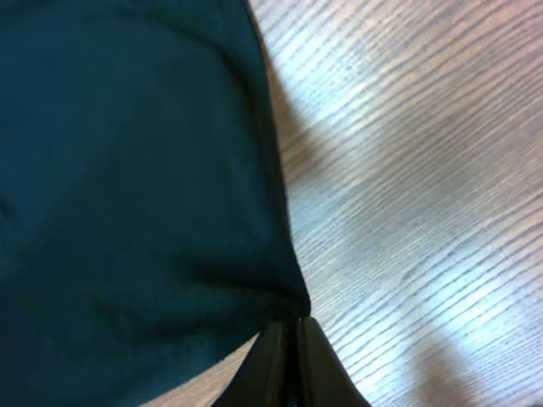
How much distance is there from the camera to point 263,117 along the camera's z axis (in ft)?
1.103

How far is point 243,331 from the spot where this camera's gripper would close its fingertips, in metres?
0.304

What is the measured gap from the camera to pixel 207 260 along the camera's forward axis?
0.366 metres

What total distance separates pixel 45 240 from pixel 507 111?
1.475 ft

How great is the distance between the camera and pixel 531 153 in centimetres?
29.5

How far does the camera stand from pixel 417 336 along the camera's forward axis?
1.149ft

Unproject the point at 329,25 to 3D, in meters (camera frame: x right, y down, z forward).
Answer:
(0.050, -0.151, 0.307)

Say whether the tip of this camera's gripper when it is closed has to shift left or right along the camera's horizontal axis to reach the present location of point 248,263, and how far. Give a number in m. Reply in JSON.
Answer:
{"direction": "left", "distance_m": 0.027}

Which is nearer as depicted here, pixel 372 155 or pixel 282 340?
pixel 282 340

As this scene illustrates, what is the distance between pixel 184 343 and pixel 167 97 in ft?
0.815

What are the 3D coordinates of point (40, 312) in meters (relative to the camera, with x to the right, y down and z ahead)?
(-0.245, 0.116, 0.400)

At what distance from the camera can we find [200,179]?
13.89 inches

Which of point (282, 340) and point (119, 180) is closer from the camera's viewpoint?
point (282, 340)

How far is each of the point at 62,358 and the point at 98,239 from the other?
14.4 cm

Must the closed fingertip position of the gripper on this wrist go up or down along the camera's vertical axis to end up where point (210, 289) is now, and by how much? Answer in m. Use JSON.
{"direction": "down", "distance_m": 0.053}

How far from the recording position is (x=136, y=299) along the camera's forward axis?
1.257 feet

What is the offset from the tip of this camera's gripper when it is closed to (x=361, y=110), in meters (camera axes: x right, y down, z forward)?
(0.074, -0.116, 0.222)

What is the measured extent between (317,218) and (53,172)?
0.861ft

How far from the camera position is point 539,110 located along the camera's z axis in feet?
0.941

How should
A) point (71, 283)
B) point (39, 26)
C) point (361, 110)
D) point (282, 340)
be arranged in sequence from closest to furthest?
point (282, 340), point (361, 110), point (39, 26), point (71, 283)

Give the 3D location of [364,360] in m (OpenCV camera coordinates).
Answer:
(0.095, 0.159, 0.368)

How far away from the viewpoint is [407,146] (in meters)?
0.315

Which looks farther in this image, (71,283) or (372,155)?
(71,283)

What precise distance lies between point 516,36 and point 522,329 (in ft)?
0.848

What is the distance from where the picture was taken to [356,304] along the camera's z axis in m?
0.357

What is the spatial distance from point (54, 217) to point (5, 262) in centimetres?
7.9

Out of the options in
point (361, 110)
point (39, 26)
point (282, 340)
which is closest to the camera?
point (282, 340)
